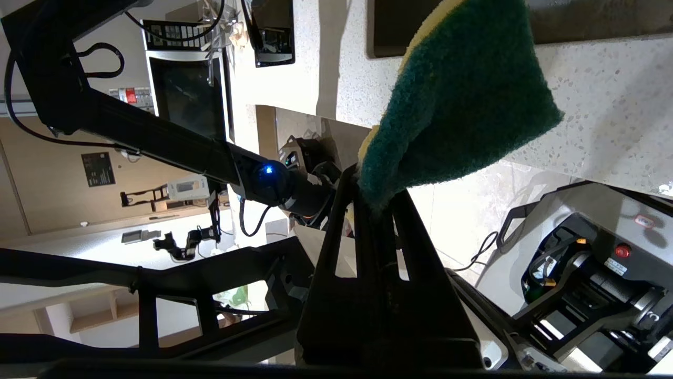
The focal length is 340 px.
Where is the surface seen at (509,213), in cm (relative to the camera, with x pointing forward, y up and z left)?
(103.8, -7.5, -53.2)

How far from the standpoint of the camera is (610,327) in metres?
0.802

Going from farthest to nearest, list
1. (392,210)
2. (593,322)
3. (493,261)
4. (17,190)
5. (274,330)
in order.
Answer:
(17,190), (493,261), (593,322), (274,330), (392,210)

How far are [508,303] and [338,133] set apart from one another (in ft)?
5.240

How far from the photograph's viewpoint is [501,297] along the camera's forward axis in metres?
1.069

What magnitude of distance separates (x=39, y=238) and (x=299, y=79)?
3328 millimetres

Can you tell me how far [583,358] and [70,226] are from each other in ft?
12.065

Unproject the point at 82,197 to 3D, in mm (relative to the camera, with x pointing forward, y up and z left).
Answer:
(2944, -76, 2226)

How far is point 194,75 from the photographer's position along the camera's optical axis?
4.201ft

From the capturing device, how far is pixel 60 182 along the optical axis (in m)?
2.827

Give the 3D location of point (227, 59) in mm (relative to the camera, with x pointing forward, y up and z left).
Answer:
(1305, 499, 423)

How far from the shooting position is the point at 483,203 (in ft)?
4.493

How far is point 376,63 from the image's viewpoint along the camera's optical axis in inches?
19.72

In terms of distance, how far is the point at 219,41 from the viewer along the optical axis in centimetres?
117.3

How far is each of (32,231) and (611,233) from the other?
3.865 m

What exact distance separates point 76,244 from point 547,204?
3569 millimetres

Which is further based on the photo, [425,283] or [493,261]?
[493,261]

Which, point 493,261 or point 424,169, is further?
point 493,261

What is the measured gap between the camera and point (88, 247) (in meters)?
3.005

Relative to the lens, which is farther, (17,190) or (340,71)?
(17,190)

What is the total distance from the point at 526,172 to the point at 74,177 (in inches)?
131.68

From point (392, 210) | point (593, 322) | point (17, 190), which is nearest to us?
point (392, 210)

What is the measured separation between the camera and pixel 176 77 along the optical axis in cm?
126.1
